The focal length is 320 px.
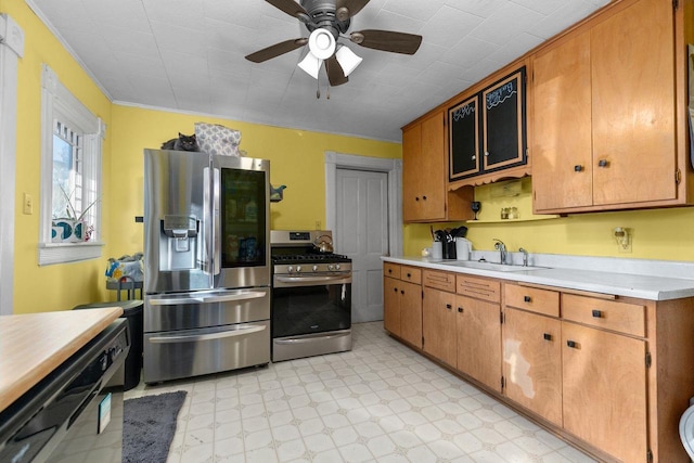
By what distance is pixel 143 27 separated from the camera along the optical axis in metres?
2.05

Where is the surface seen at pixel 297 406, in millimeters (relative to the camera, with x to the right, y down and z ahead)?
(-337, 1194, 2170)

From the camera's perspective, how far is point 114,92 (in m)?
2.96

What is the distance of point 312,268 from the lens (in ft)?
9.99

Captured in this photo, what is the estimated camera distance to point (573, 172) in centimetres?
204

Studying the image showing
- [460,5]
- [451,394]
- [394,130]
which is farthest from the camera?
[394,130]

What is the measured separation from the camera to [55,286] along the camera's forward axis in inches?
82.6

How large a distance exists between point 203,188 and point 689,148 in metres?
3.02

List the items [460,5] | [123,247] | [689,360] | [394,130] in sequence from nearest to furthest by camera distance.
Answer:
[689,360] → [460,5] → [123,247] → [394,130]

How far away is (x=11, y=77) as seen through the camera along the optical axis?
1636 mm

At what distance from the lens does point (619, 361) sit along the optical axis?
59.2 inches

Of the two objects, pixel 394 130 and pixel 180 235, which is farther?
pixel 394 130

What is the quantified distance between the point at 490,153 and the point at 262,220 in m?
2.02

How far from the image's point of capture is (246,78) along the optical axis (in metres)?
2.70

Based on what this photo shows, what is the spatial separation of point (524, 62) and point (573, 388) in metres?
2.19

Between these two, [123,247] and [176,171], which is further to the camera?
[123,247]

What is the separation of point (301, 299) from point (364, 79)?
80.4 inches

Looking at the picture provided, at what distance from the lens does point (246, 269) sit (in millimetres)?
2699

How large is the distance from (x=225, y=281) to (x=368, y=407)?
1.47 meters

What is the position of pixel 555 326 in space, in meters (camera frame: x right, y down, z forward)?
(1.18, 0.54, 1.80)

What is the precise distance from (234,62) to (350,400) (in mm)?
2659

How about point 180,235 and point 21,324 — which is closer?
point 21,324

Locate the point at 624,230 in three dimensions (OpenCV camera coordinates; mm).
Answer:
(1760, -7, 2016)
